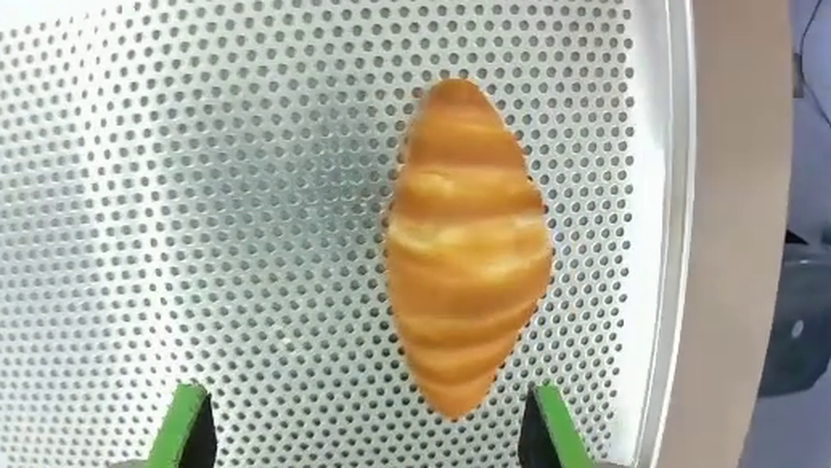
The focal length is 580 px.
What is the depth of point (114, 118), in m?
0.236
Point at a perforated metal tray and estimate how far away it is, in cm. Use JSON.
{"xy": [95, 164], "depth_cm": 24.0}
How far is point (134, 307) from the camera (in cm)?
25.8
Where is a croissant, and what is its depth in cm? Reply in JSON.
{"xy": [466, 245], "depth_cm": 21.4}
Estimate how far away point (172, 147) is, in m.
0.242
